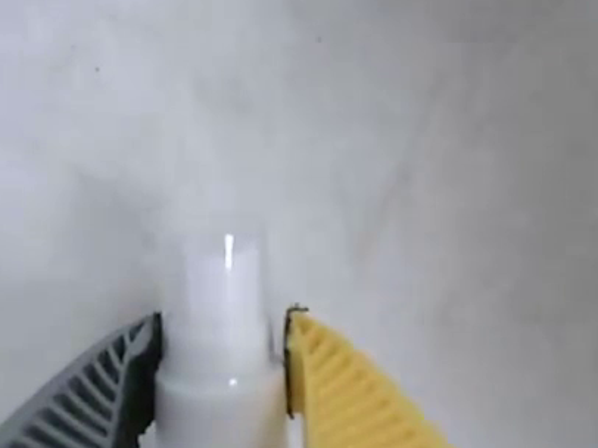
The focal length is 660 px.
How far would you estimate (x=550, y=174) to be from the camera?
151mm

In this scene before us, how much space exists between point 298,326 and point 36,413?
50 millimetres

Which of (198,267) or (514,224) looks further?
(514,224)

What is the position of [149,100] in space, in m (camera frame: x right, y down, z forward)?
(-0.033, -0.027, 0.145)

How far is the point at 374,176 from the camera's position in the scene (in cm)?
14.8

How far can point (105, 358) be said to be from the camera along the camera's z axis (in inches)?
4.49

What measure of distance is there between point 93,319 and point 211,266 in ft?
0.13

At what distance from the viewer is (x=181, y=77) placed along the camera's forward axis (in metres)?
0.14

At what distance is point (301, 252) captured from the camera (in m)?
0.15

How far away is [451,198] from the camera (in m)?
0.15

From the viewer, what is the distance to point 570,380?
15.2cm

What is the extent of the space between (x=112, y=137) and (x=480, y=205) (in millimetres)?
82

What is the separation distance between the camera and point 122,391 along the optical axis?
10.5 cm

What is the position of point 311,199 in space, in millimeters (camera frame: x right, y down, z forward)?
(3, -5, 147)

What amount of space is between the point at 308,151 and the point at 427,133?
26mm

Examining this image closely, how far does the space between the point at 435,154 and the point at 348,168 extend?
0.76 inches

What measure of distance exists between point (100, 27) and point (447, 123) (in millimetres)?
79

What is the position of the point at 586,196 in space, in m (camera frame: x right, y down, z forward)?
(0.062, -0.006, 0.152)

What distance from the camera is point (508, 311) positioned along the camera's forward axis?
0.494ft

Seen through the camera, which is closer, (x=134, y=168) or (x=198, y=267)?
(x=198, y=267)
